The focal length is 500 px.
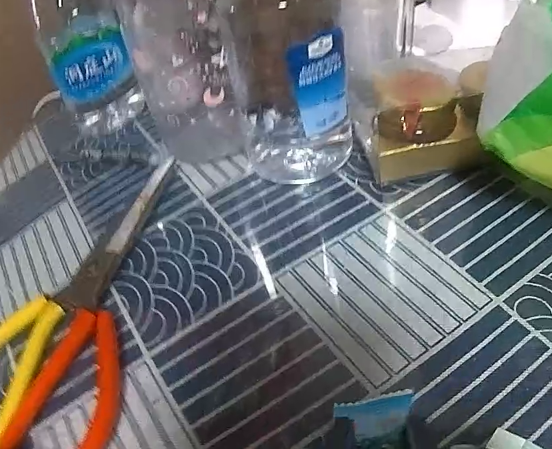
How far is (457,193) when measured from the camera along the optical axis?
24.5 cm

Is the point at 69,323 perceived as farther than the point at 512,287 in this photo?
Yes

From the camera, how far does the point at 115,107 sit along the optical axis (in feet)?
1.13

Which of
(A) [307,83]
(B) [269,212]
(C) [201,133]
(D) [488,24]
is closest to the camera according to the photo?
(A) [307,83]

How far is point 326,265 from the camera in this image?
228mm

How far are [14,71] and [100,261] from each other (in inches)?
14.13

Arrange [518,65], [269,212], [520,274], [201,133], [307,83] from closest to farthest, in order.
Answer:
[518,65] → [520,274] → [307,83] → [269,212] → [201,133]

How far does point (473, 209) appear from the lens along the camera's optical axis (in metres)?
0.23

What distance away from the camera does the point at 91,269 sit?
246 mm

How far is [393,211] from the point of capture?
24.4cm

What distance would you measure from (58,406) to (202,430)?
0.250 feet

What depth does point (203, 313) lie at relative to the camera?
0.22 m

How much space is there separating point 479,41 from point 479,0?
0.114 ft

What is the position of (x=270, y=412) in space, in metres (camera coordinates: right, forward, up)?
(-0.004, 0.183, -0.072)

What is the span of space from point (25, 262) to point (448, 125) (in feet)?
0.84

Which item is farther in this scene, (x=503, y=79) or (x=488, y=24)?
(x=488, y=24)

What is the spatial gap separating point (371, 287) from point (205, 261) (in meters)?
0.08

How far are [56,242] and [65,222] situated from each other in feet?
0.05

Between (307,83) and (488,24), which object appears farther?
(488,24)

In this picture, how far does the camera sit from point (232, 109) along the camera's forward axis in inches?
10.87

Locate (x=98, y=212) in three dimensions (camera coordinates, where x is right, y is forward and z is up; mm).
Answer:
(-111, 296, 11)

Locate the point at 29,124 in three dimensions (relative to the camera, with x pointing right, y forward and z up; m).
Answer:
(-0.235, 0.424, 0.101)

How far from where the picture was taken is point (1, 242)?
0.30 metres
